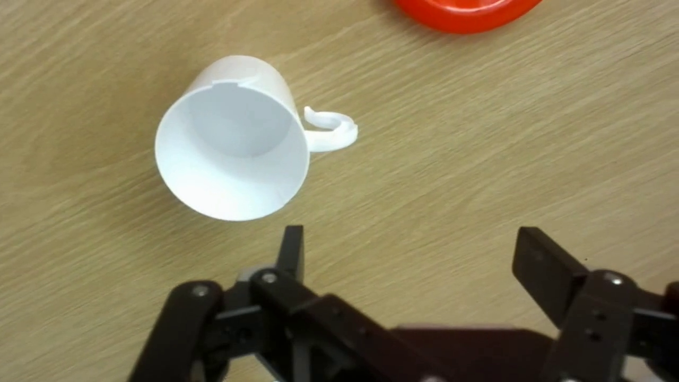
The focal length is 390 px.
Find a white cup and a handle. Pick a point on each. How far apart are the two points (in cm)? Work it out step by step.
White cup: pixel (234, 142), depth ~ 25.9 cm
Handle: pixel (324, 141), depth ~ 20.1 cm
Offset in the image plane ~ 6.2 cm
Depth offset = 25.9 - 20.1 = 5.8 cm
Distance = sqrt(offset in the image plane**2 + depth offset**2) = sqrt(6.2**2 + 5.8**2) = 8.5 cm
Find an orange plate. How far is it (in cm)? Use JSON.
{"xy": [456, 16], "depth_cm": 24.3}
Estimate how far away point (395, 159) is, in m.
0.296
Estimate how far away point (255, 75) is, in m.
0.195
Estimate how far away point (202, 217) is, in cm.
29.7
